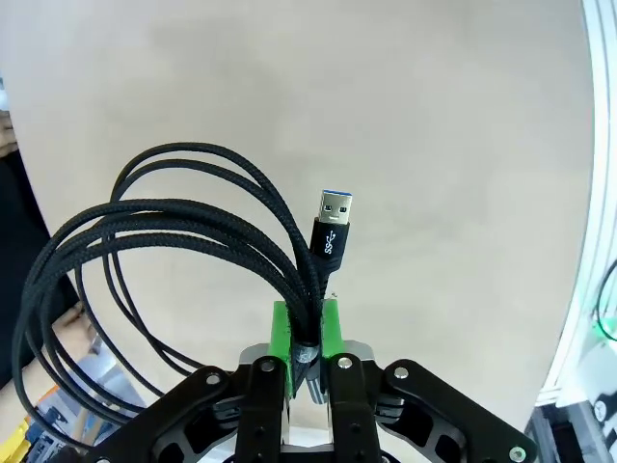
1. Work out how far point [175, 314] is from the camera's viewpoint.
It's roughly 379mm from the lens.
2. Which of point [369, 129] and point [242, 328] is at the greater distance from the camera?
That's point [242, 328].
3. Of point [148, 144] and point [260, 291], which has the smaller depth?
That would be point [148, 144].
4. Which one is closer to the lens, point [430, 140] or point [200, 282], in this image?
Pretty sure it's point [430, 140].
